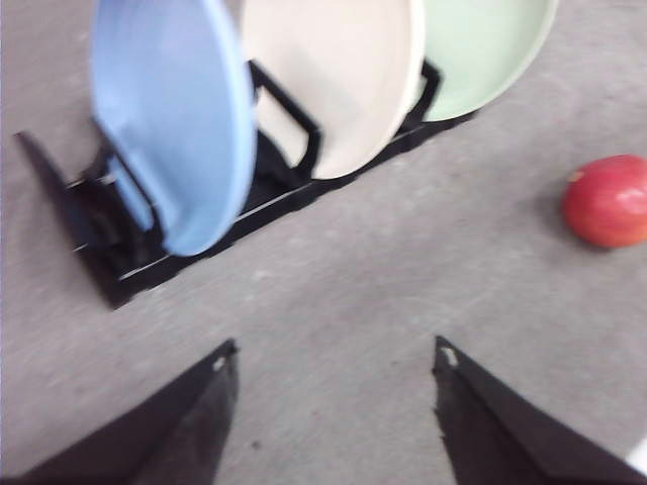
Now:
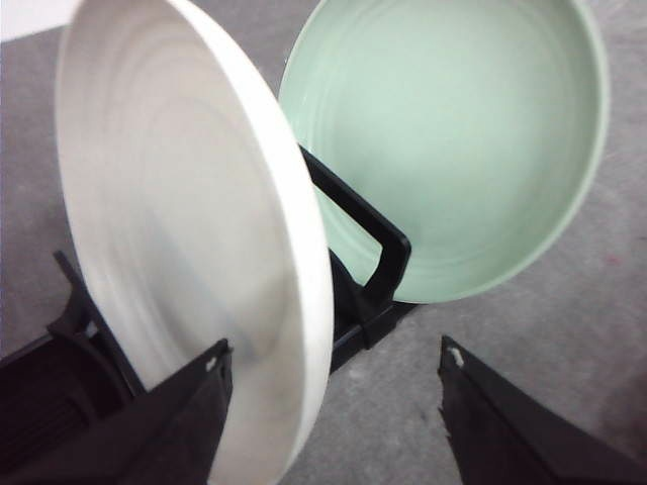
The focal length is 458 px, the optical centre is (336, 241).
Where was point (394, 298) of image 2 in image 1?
[424, 119]
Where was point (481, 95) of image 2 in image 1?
out of view
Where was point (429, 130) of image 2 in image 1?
[452, 18]
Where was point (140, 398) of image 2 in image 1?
on the gripper
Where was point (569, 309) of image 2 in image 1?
[528, 143]
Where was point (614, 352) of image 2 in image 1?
[552, 165]
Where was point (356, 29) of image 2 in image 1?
out of view
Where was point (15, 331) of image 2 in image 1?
hidden
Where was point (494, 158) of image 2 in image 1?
[491, 32]
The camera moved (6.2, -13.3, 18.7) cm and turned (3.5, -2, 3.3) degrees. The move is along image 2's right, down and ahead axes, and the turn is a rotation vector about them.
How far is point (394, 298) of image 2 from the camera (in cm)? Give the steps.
Same point in image 1: (424, 119)
Lens distortion: small
With the camera's turn undone = (424, 119) rotated by (-3.5, 2, -3.3) degrees = (433, 143)
Shift in y = 143 - 298 = -155 px
Pixels from centre = 143 - 241 = -98 px
Depth = (focal length · move down - pixels from centre · move ahead) / shift = (458 · (-13.3) - (-98) · 18.7) / (-155) = (-6091.4 - (-1832.6)) / (-155) = -4258.8 / (-155) = 27.5 cm
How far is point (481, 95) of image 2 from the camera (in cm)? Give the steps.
Same point in image 1: out of view, so can't triangulate
Depth ≈ 25.8 cm
